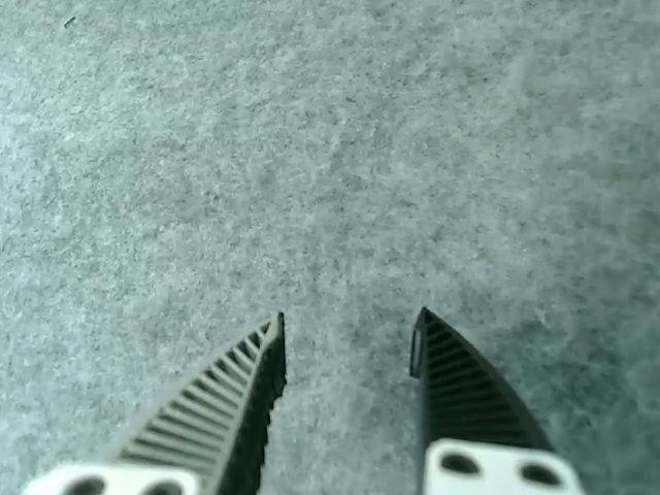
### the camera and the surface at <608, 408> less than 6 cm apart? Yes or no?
No.

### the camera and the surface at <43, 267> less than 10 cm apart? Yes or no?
No.

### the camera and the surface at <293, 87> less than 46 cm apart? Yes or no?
Yes.

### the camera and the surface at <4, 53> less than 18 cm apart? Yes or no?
No.

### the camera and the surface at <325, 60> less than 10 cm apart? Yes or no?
No.

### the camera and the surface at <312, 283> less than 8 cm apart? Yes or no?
No.

